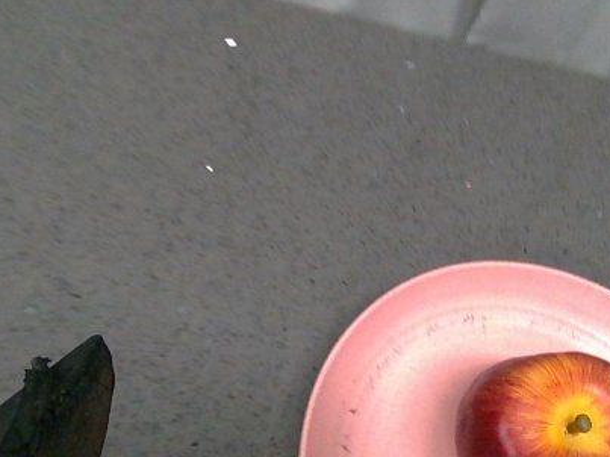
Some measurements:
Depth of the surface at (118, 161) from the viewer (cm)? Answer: 38.3 centimeters
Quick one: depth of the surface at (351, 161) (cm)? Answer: 40.3 centimeters
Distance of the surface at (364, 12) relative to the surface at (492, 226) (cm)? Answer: 21.9 centimeters
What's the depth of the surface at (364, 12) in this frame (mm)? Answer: 495 millimeters
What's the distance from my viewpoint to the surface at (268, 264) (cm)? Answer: 34.7 centimeters
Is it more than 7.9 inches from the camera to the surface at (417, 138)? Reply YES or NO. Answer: YES
